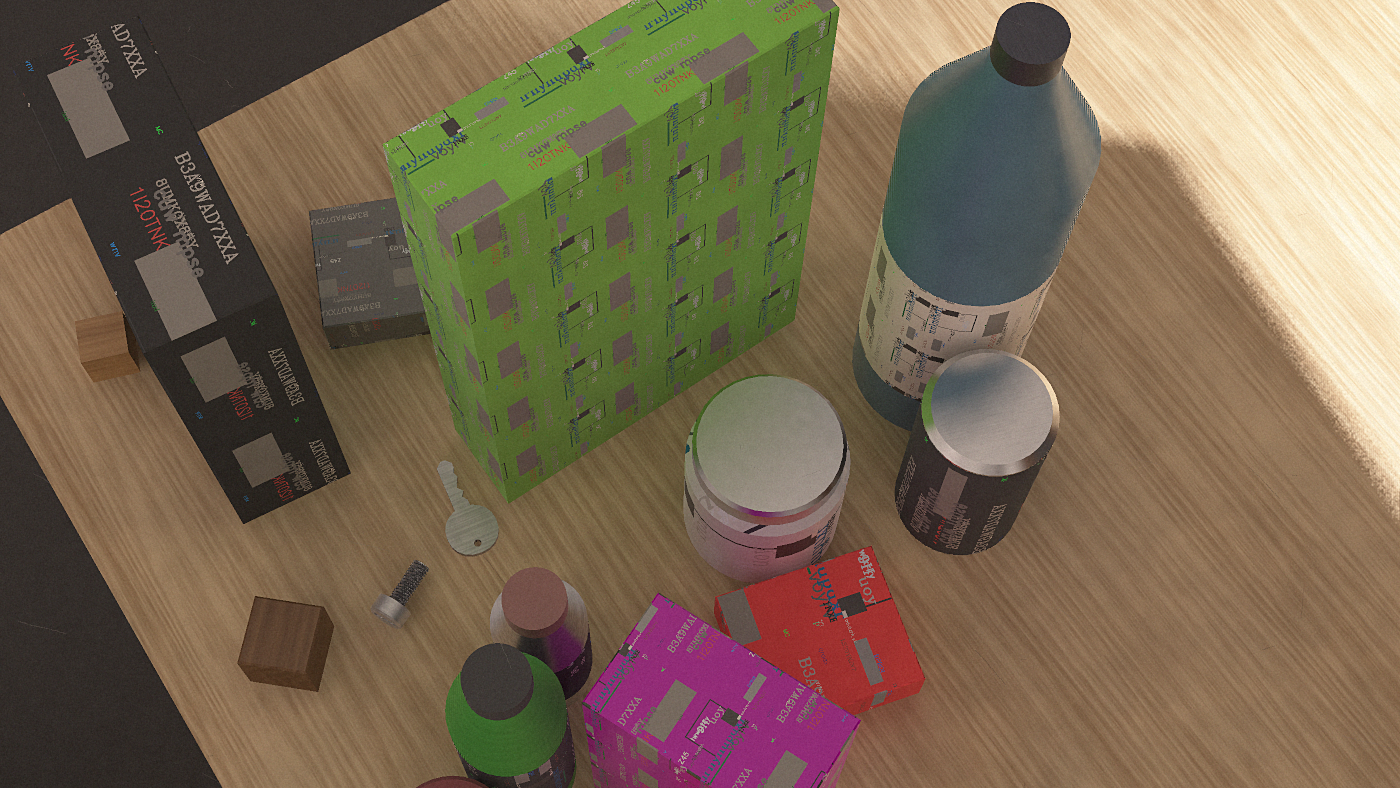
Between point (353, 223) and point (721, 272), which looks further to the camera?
point (353, 223)

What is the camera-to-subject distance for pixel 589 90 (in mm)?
760

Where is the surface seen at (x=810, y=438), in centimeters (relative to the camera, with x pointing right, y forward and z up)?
(5.3, 91.1, -2.2)

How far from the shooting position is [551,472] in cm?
100.0

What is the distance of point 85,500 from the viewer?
995mm

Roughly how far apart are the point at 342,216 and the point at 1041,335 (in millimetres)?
392

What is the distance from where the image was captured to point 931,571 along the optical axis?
0.988 meters

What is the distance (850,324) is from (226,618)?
0.370 meters

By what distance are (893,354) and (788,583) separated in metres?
0.128

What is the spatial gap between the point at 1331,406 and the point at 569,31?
488 mm

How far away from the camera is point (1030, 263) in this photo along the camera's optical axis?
84.7cm

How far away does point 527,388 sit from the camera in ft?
2.927

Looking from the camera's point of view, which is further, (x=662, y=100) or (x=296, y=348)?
(x=296, y=348)

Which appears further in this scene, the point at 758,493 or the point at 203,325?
the point at 758,493

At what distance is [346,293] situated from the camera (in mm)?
1017

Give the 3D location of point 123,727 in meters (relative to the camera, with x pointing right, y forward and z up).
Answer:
(-0.493, 1.609, -0.285)

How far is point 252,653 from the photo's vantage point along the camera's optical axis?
92.7 centimetres
